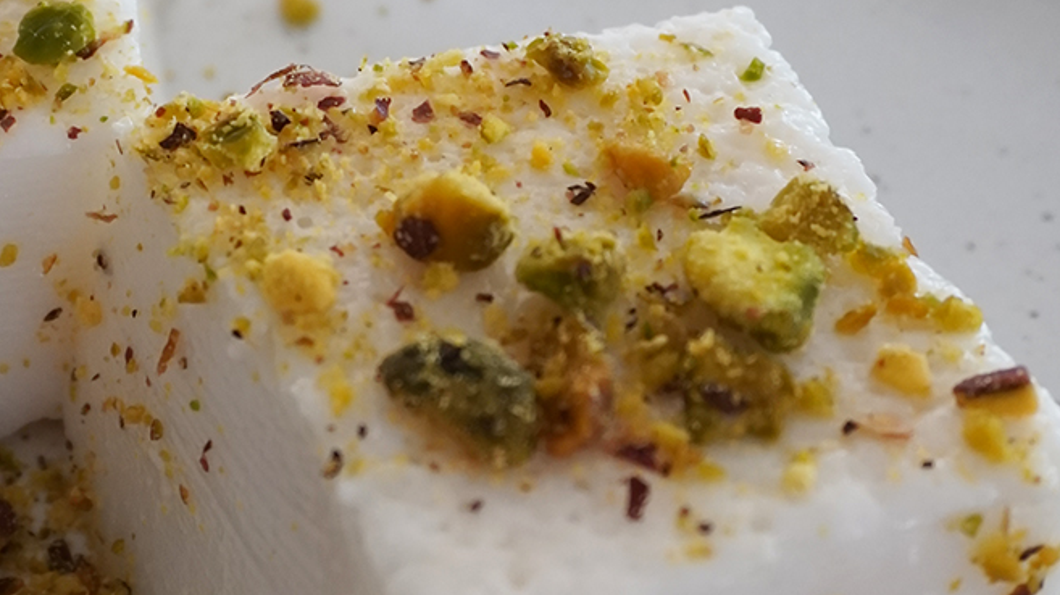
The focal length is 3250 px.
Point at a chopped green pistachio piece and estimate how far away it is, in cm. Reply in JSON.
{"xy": [467, 394], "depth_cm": 20.4}
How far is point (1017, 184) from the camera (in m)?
0.259
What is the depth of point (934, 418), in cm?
20.7
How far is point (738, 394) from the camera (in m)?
0.206
